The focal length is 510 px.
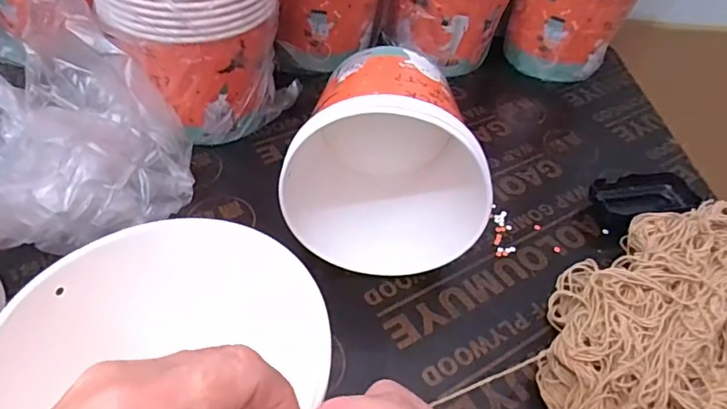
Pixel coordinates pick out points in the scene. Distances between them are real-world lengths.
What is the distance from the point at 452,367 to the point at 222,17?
35.2 centimetres

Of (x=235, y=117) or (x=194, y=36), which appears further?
(x=235, y=117)

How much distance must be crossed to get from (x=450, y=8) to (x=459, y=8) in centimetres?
1.2

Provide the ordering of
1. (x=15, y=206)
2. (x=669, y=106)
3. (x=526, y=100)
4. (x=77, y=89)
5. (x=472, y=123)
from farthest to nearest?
1. (x=669, y=106)
2. (x=526, y=100)
3. (x=472, y=123)
4. (x=77, y=89)
5. (x=15, y=206)

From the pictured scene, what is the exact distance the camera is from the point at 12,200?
1.267ft

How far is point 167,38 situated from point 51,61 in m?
0.14

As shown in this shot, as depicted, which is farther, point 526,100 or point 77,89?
point 526,100

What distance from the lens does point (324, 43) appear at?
64.2 centimetres

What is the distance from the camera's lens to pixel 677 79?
1209 millimetres

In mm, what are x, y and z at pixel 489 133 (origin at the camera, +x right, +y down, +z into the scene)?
(152, -85, 611)

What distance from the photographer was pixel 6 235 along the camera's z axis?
402 millimetres

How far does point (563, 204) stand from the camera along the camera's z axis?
21.35 inches

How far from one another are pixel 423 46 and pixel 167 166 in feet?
1.24

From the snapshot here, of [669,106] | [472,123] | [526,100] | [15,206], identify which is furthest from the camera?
[669,106]

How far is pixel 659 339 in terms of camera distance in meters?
0.37

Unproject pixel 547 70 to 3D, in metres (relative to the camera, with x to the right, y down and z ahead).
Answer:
(0.254, -0.185, 0.702)

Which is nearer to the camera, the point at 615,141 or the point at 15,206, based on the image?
the point at 15,206

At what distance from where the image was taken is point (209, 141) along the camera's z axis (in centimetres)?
54.7

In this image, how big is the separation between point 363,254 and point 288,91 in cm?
22.8

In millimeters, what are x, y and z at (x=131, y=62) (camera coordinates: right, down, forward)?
(-208, -127, 456)

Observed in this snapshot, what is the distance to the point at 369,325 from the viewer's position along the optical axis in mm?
419

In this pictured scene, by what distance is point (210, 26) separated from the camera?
1.454 ft

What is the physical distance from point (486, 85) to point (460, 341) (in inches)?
15.96
